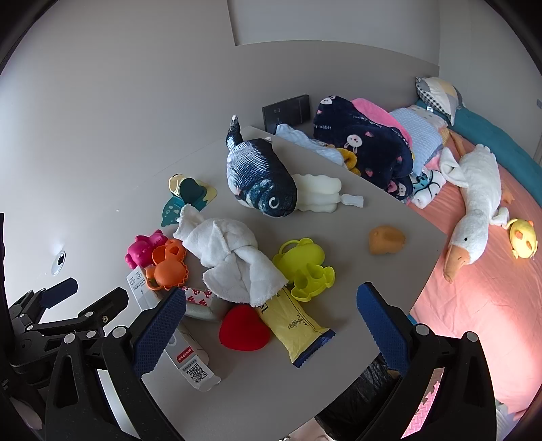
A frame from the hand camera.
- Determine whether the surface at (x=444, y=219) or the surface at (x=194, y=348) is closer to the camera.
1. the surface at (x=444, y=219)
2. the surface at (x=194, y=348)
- 2.
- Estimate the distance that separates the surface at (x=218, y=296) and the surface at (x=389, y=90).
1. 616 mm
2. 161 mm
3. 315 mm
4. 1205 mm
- 4.
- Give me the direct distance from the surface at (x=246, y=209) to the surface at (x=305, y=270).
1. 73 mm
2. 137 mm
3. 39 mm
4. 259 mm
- 2.
